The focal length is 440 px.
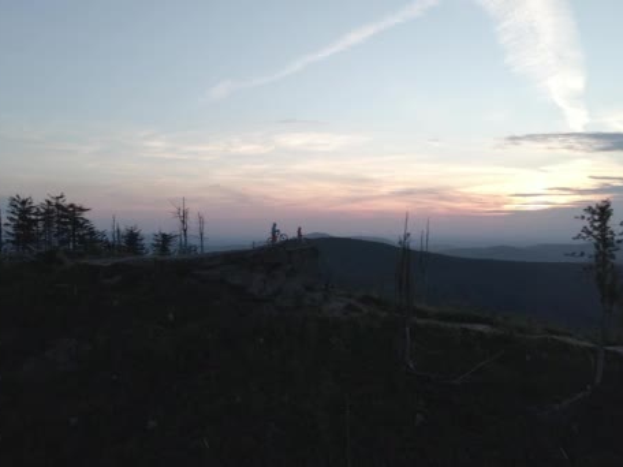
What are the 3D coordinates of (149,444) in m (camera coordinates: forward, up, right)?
(8.51, -4.04, -3.08)

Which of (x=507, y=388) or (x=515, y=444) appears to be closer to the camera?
(x=515, y=444)

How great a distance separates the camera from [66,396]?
981cm

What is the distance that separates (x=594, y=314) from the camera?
6455cm

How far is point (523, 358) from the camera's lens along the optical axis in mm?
12153

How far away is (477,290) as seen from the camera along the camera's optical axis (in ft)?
249

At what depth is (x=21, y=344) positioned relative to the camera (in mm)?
11354

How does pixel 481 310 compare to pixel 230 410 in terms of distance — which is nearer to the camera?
pixel 230 410

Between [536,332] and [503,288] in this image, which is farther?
[503,288]

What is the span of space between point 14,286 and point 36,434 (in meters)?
7.29

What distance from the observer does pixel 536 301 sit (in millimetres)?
70070

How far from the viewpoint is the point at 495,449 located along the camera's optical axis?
882 cm

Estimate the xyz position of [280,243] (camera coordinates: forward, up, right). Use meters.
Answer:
(16.06, -0.39, -1.10)

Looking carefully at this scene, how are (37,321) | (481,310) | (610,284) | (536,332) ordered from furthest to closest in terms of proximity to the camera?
1. (481,310)
2. (536,332)
3. (37,321)
4. (610,284)

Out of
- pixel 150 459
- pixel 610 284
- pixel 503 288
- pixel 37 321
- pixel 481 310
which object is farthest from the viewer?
pixel 503 288

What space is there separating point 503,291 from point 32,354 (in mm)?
75877

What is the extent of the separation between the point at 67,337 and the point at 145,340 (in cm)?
199

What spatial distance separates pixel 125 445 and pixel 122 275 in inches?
289

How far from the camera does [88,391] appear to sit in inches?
392

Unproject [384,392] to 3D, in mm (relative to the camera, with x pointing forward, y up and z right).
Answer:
(10200, -3740, 1728)

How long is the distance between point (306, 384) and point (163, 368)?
138 inches

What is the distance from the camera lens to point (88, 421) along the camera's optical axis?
9.13 meters

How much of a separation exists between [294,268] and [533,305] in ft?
212
